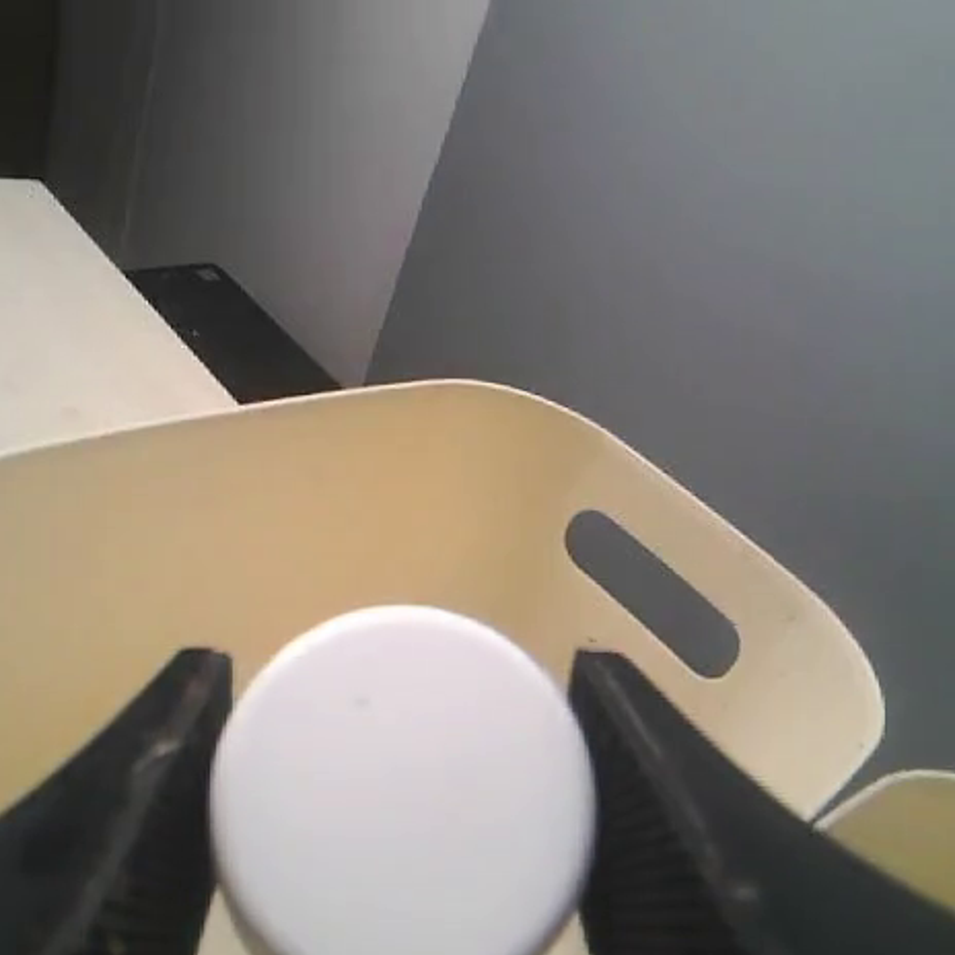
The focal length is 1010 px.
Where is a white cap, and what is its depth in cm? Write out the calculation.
Pixel: (404, 783)
Edge pixels: (210, 797), (593, 797)
Apparent size = 593 - 210 = 383 px
True size ≈ 3.2 cm
Distance = focal length · true size / apparent size = 1010 · 3.2 / 383 = 8.4 cm
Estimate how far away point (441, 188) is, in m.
0.922
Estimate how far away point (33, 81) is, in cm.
170.3
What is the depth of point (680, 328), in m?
0.741
